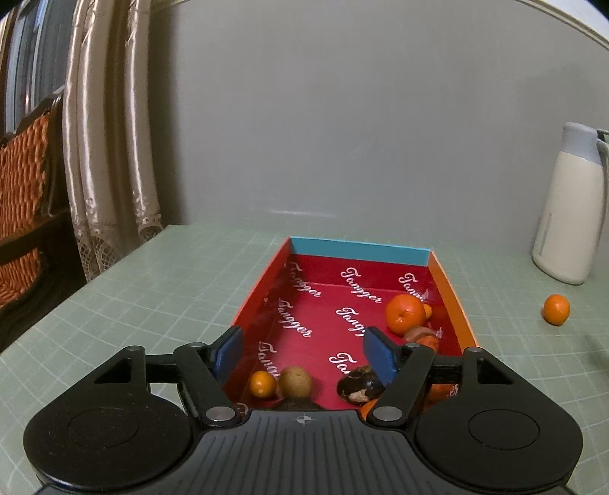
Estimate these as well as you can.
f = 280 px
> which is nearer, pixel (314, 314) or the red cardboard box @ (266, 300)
the red cardboard box @ (266, 300)
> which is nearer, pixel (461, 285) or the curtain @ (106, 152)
pixel (461, 285)
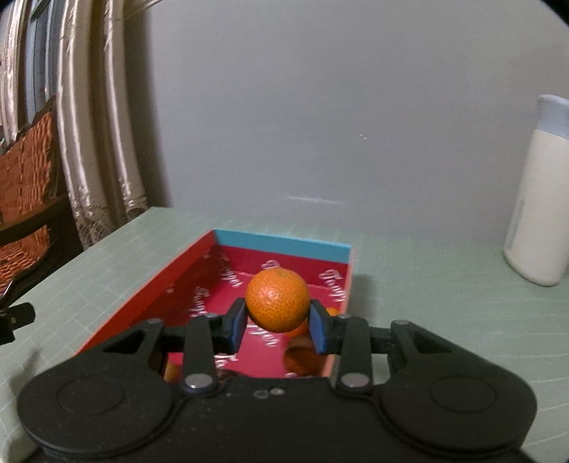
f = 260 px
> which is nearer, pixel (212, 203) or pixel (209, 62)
pixel (209, 62)
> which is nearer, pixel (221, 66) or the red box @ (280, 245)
the red box @ (280, 245)
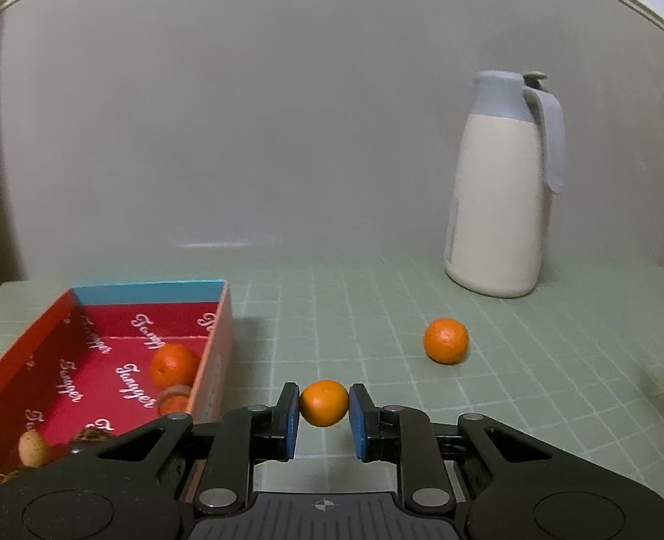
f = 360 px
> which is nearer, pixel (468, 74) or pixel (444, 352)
pixel (444, 352)
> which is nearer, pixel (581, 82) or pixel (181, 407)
pixel (181, 407)
